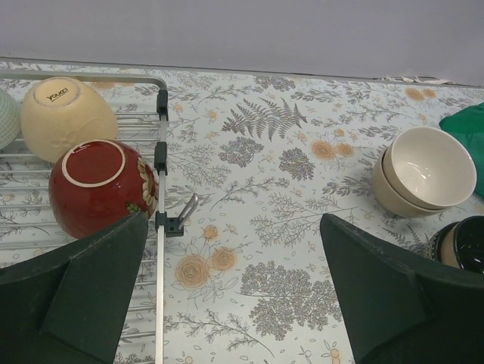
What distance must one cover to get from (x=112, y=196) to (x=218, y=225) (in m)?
0.149

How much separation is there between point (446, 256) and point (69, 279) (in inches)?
15.18

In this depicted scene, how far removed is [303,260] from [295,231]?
0.131ft

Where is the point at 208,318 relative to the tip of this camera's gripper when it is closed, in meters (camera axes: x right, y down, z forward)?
(-0.029, 0.132, 0.181)

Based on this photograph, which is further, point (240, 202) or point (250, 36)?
point (250, 36)

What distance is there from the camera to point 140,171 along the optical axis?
308 millimetres

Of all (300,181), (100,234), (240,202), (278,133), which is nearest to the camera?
(100,234)

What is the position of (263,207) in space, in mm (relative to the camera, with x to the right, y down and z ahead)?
(38, 31, 416)

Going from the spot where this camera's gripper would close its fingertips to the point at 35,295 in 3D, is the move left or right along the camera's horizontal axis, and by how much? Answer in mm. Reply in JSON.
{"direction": "left", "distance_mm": 45}

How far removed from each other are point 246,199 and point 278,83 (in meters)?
0.265

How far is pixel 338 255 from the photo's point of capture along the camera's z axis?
0.417 feet

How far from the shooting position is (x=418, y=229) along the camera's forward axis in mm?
436

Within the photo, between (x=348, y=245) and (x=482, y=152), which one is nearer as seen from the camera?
(x=348, y=245)

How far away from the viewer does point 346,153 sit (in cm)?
49.4

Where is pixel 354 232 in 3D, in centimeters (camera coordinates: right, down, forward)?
(4.5, 1.8, 11.4)

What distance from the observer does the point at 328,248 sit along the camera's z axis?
0.141 meters

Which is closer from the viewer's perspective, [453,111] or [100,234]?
[100,234]

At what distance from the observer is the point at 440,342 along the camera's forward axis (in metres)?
0.065

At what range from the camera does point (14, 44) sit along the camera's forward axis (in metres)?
0.498

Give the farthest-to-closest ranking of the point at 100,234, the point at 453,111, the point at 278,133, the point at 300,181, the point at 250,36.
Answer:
the point at 453,111
the point at 250,36
the point at 278,133
the point at 300,181
the point at 100,234

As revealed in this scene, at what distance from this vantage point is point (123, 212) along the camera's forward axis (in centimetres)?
29.6

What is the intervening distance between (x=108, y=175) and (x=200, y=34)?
0.353 metres

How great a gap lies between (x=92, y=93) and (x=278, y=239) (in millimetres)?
290

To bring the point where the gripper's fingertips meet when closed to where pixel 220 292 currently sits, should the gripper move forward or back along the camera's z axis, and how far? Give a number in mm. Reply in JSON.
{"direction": "forward", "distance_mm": 198}

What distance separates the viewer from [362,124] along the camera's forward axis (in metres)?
0.540

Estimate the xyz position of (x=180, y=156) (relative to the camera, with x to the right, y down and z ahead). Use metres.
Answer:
(-0.082, -0.042, 0.440)

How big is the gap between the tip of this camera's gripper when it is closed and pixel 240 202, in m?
0.266
